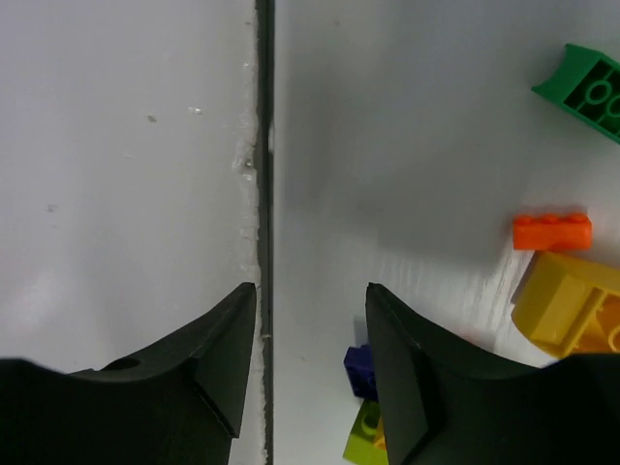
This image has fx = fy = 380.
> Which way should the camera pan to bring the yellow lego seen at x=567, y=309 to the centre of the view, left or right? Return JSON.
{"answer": "right"}
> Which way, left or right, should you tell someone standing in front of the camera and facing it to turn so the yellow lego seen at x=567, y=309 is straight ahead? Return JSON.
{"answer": "left"}
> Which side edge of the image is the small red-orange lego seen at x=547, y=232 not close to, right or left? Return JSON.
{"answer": "left"}
